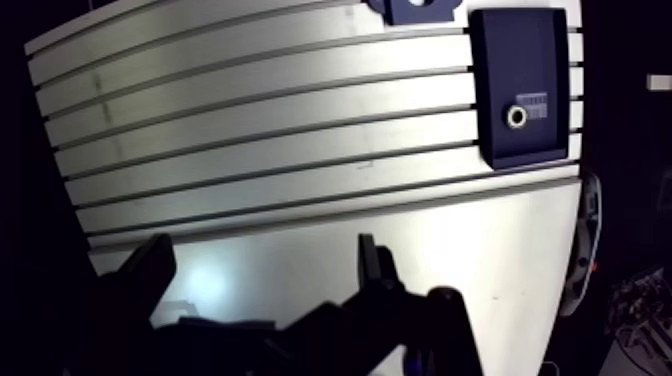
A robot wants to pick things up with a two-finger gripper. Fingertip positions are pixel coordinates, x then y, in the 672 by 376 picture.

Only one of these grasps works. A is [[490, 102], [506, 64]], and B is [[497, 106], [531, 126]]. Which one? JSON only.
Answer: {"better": "B", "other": "misses"}

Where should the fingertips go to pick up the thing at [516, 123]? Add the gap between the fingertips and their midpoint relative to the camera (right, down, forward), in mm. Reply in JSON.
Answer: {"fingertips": [[506, 136], [522, 98]], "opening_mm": 57, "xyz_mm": [245, -109, 466]}

